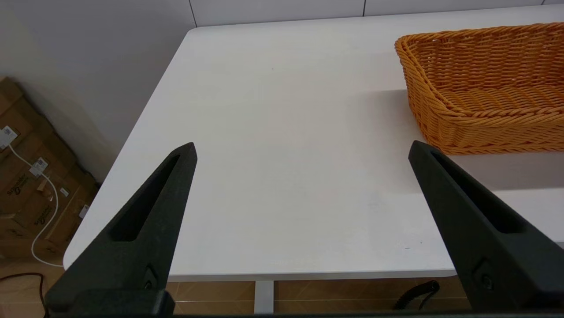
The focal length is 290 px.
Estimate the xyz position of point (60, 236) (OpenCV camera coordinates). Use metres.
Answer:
(-0.877, 0.283, 1.090)

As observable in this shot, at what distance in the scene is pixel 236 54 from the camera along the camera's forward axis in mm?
584

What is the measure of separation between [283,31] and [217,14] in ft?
0.58

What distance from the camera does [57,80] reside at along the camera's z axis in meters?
0.85

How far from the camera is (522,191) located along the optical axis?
0.33 metres

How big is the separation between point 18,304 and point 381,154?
4.666 feet

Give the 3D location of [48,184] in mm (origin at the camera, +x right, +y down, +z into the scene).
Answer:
(-872, 79, 1032)

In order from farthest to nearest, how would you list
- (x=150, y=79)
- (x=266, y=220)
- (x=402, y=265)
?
(x=150, y=79) > (x=266, y=220) > (x=402, y=265)

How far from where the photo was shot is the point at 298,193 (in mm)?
340

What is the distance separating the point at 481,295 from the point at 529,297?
0.02m

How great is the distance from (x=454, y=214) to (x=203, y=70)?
538mm

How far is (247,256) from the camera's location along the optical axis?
11.36 inches

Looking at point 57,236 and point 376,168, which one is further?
point 57,236

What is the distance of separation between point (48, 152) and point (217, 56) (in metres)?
0.86

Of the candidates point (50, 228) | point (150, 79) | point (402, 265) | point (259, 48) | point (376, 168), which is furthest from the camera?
point (50, 228)

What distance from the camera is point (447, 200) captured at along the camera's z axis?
0.09 metres

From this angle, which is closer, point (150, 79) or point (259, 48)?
point (259, 48)

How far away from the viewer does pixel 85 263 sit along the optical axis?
0.07 m

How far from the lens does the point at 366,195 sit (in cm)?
33.3

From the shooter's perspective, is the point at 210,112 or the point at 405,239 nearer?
the point at 405,239

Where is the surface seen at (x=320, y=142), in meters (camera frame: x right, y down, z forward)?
(0.047, -0.028, 0.398)

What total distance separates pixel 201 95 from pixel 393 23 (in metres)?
0.48

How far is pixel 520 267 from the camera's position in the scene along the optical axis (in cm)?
6.3
